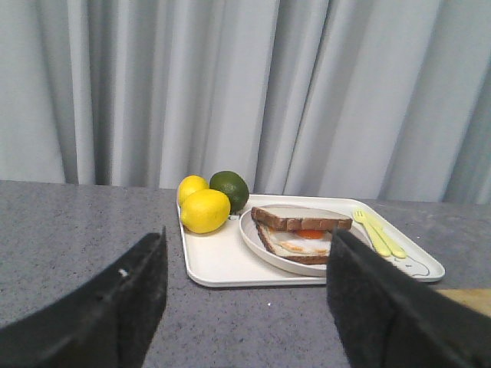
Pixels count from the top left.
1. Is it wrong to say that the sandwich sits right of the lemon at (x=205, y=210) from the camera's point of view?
No
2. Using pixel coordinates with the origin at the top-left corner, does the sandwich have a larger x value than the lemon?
Yes
